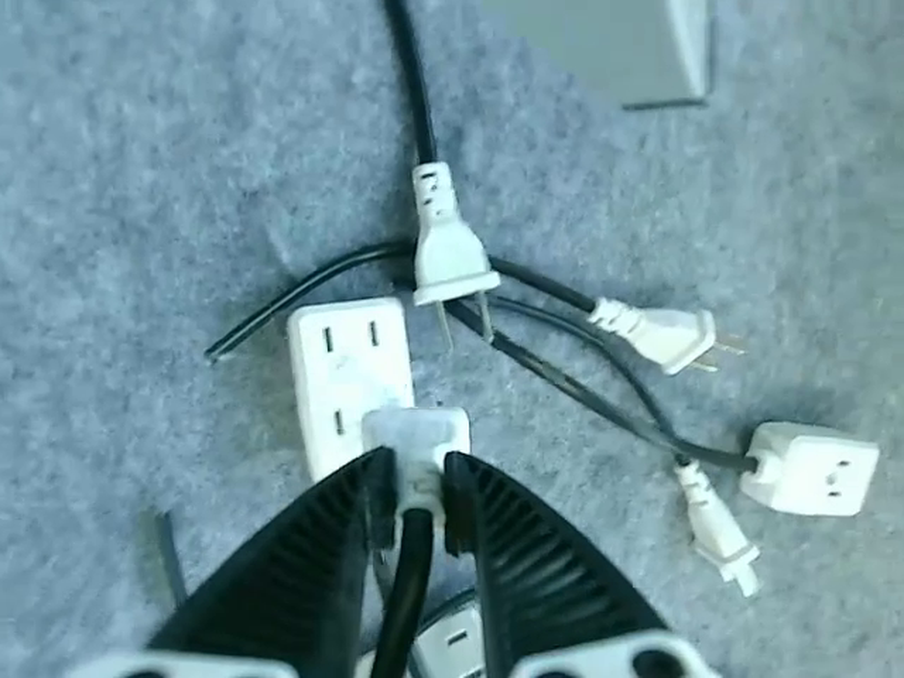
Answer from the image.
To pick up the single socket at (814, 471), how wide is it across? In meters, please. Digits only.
0.032
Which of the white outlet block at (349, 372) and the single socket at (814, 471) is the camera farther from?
single socket
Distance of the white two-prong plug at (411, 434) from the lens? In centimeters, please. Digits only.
13.5
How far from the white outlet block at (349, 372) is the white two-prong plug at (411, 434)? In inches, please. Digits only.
1.5
